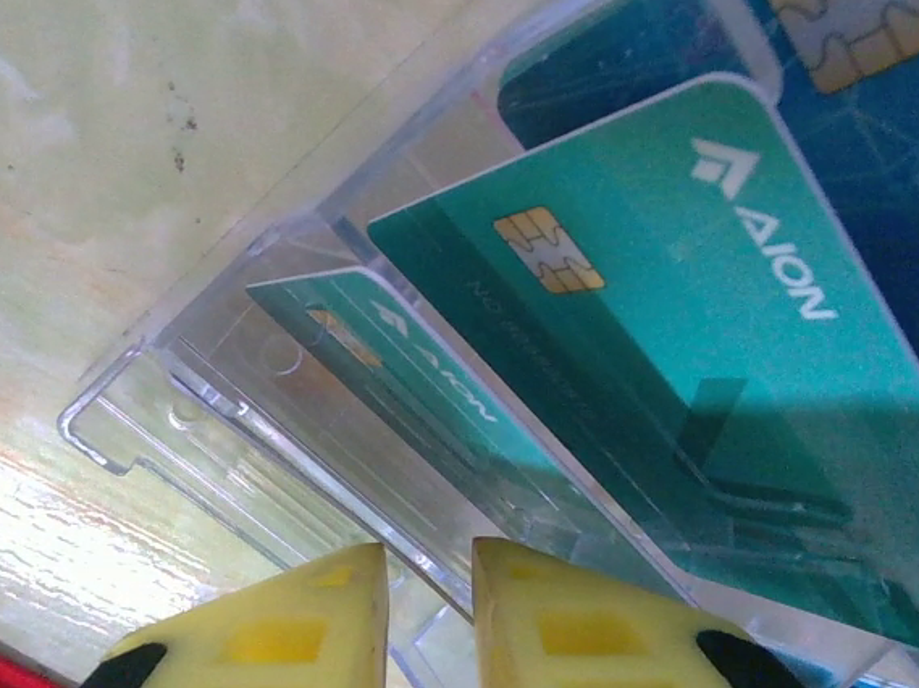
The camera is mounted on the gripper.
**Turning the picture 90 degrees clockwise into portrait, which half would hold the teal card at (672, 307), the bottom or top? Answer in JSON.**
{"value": "bottom"}

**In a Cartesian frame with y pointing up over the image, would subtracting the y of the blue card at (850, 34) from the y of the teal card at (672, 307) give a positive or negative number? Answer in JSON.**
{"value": "negative"}

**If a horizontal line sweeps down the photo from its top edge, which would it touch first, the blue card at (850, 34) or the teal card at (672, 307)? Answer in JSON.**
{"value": "the blue card"}

